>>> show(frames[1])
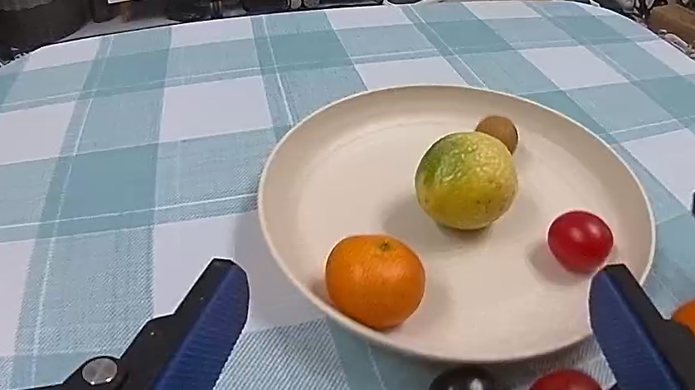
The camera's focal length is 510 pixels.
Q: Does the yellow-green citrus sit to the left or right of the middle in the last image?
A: right
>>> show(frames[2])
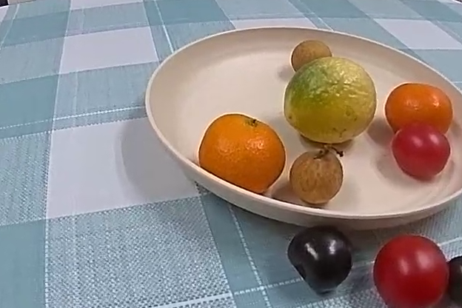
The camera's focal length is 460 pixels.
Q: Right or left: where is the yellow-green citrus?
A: right
